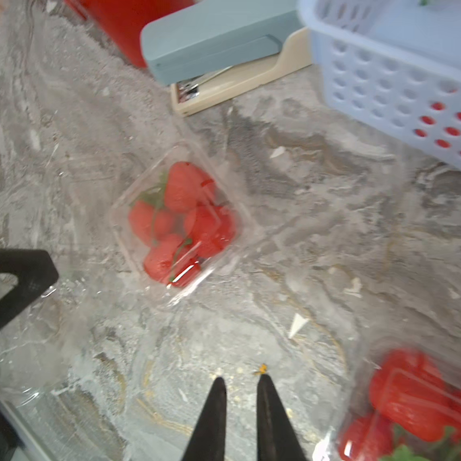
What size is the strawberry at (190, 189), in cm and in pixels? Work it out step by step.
Actual size ≈ 3.6 cm
Endpoints: (186, 211), (195, 165)
Size in pixels = √((195 - 186)² + (211 - 165)²) = 47 px
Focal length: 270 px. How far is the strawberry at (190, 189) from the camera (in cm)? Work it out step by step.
Depth = focal length × actual size / size in pixels = 270 × 3.6 / 47 = 20.7 cm
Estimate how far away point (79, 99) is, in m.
0.324
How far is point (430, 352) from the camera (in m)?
0.180
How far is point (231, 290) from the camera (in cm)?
22.9
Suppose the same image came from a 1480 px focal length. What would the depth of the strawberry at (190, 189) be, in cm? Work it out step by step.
Depth = focal length × actual size / size in pixels = 1480 × 3.6 / 47 = 113.4 cm
